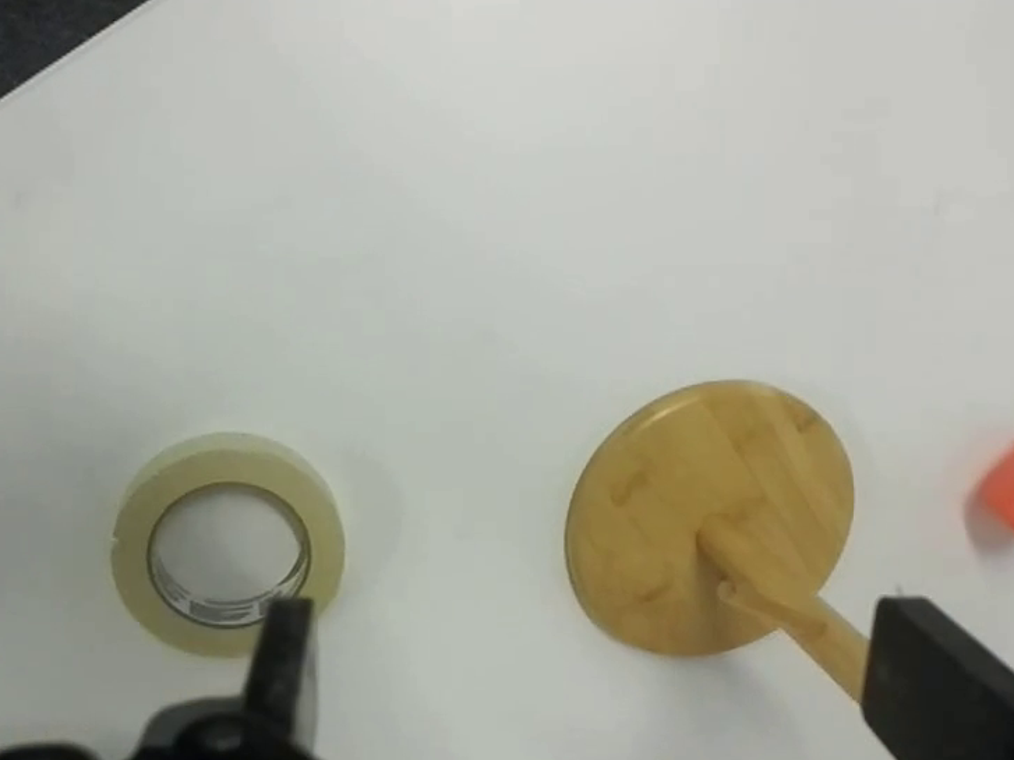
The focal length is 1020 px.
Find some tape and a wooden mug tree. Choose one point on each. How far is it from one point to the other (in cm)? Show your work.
Tape: pixel (208, 626), depth ~ 53.2 cm
Wooden mug tree: pixel (716, 490), depth ~ 55.3 cm
Offset in the image plane ~ 28.0 cm
Depth offset = 55.3 - 53.2 = 2.1 cm
Distance = sqrt(offset in the image plane**2 + depth offset**2) = sqrt(28.0**2 + 2.1**2) = 28.1 cm
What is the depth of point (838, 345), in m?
0.543
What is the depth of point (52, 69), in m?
0.441
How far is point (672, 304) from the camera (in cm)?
52.1
